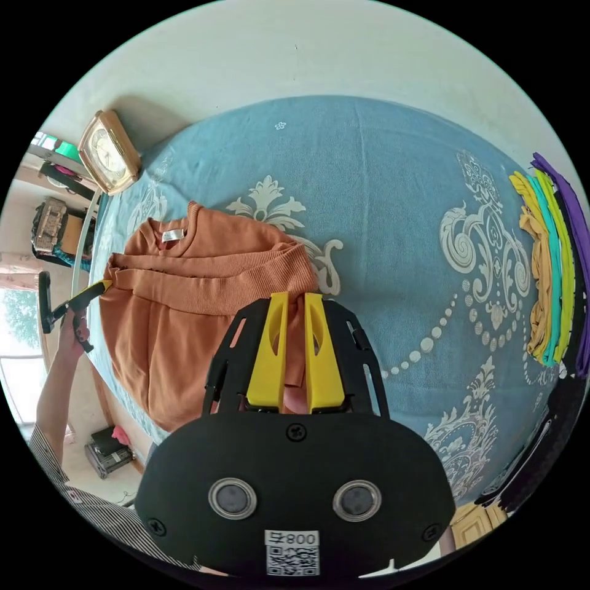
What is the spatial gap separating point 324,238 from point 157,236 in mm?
352

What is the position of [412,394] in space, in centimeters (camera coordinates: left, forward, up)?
(-15.6, 18.2, -13.0)

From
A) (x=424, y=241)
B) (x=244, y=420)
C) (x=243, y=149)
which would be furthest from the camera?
(x=243, y=149)

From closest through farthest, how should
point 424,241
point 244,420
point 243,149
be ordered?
1. point 244,420
2. point 424,241
3. point 243,149

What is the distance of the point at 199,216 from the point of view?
0.744ft

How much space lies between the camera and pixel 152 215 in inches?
12.17

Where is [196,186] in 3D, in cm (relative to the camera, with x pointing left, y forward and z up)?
(20.5, 27.0, 22.8)

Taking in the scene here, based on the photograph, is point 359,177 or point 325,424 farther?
point 359,177

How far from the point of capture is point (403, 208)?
18.9 cm

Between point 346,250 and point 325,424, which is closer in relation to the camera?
point 325,424

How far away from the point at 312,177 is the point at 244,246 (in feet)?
0.47

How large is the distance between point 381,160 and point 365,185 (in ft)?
0.20

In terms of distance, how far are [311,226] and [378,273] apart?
0.11 meters

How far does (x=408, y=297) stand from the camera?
0.19m

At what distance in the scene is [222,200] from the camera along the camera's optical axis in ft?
0.83

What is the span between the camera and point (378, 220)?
0.651 feet

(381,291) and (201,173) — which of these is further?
(201,173)

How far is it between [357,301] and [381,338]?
57 millimetres

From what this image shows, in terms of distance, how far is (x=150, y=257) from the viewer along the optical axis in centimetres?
26.9

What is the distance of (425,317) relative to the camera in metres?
0.18

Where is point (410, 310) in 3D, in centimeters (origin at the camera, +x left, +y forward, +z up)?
(-14.1, 18.9, -1.4)

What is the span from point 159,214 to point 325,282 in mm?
414

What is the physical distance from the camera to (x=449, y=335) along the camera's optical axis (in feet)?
0.57
